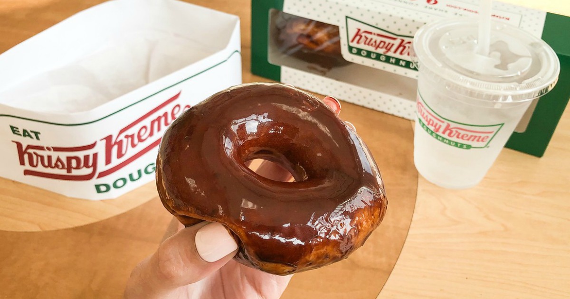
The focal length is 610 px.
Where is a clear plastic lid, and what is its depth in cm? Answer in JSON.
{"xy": [491, 72], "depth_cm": 35.5}
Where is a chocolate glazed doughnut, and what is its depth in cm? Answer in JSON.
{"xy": [262, 201], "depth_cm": 25.1}
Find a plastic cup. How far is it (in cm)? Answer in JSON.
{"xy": [473, 96], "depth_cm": 35.0}
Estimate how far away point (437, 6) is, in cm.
40.9
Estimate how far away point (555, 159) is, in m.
0.429
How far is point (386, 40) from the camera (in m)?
0.414
